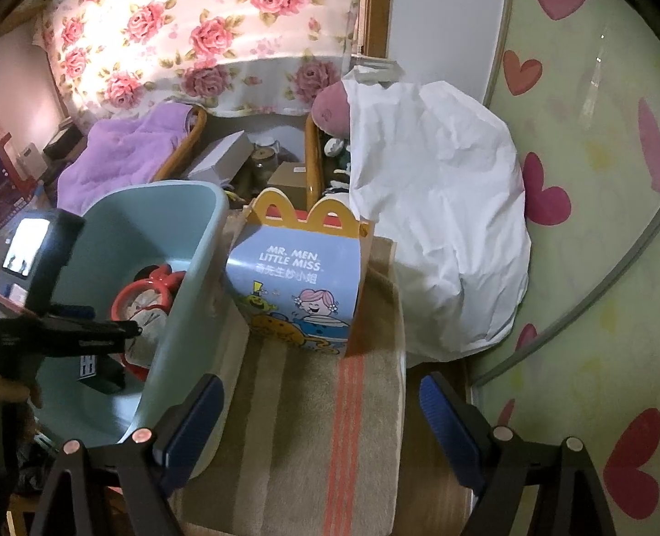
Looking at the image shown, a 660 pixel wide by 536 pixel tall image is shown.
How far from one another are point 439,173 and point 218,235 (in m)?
0.543

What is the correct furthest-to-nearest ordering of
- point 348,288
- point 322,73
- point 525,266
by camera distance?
point 322,73 → point 525,266 → point 348,288

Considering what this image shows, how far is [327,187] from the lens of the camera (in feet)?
2.252

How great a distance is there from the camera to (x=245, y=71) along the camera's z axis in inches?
30.58

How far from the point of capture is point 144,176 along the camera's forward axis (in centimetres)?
67.7

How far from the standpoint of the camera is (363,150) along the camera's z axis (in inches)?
22.96

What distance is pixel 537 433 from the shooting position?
1.552ft

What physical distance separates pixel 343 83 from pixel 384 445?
2.576 ft

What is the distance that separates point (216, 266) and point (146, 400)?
0.562 ft

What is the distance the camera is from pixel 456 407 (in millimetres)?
80

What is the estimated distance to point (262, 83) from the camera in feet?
2.676

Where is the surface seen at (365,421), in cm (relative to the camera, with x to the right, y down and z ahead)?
(4.2, 17.6, 28.9)

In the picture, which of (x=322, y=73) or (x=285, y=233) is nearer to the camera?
(x=285, y=233)

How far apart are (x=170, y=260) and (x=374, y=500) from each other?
46.1 cm

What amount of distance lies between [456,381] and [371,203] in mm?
760

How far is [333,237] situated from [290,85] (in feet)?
2.750

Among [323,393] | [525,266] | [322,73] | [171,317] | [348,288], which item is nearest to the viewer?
[171,317]

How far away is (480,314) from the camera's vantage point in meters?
0.615

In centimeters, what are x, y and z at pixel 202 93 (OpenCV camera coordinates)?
(-46.6, -67.3, 82.9)

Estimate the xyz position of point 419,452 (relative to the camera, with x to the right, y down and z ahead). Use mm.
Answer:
(326, 648, 810)

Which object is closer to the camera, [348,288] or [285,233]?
[348,288]

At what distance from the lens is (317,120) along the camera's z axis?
67.8 cm

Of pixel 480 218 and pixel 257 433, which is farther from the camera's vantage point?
pixel 480 218
